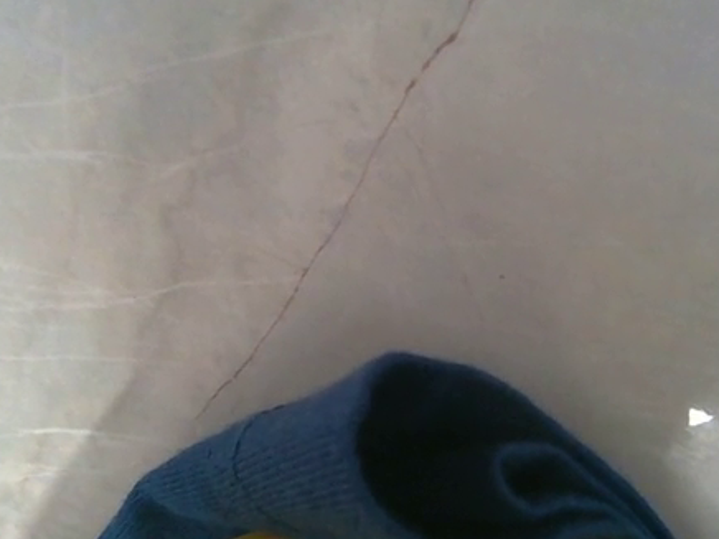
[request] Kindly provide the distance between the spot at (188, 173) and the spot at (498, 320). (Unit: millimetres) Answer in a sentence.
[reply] The distance of the spot at (188, 173) from the spot at (498, 320) is about 40 millimetres.
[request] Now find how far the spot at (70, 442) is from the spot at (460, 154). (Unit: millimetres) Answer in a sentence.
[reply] The real-world distance between the spot at (460, 154) and the spot at (70, 442) is approximately 78 millimetres.
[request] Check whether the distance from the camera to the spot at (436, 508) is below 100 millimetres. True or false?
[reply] true
